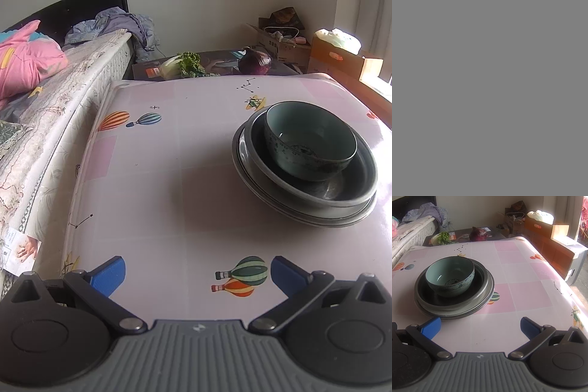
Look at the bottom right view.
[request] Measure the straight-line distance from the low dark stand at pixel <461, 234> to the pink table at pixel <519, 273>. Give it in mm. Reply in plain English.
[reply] Measured point to point, the low dark stand at pixel <461, 234> and the pink table at pixel <519, 273> are 628 mm apart.
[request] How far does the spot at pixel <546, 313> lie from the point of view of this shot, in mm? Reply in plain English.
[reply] From the look of it, the spot at pixel <546, 313> is 272 mm from the camera.
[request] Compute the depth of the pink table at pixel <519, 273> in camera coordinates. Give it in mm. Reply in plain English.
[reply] The estimated depth of the pink table at pixel <519, 273> from the camera is 378 mm.
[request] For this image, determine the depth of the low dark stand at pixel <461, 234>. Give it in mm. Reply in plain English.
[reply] Relative to the camera, the low dark stand at pixel <461, 234> sits at a depth of 800 mm.
